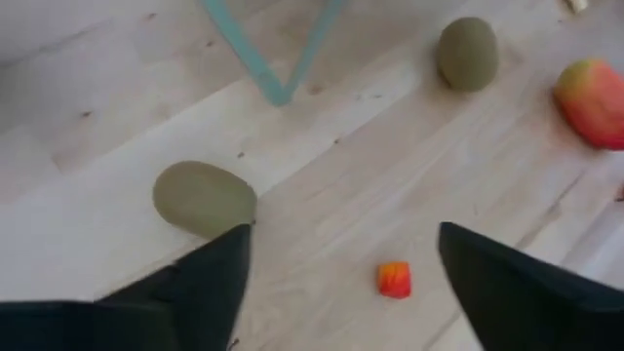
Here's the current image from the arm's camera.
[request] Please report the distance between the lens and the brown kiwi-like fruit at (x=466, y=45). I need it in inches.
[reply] The brown kiwi-like fruit at (x=466, y=45) sits about 11.6 in away.
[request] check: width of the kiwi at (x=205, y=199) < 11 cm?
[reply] yes
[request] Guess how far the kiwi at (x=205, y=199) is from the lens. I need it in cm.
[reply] 20.2 cm from the camera.
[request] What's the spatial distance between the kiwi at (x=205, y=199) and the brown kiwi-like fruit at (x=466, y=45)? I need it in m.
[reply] ~0.271 m
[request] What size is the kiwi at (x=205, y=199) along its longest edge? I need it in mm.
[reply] 67 mm or so.
